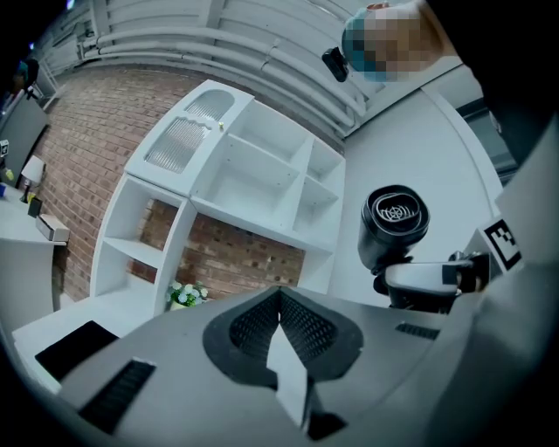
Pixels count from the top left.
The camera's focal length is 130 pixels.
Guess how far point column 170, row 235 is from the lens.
roughly 14.6 inches

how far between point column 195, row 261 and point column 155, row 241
roughly 9.8 inches

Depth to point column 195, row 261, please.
roughly 25.3 inches

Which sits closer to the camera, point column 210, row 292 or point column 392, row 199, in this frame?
point column 392, row 199

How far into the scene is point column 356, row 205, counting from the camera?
roughly 40.5 inches

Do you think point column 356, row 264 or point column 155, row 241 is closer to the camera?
point column 155, row 241

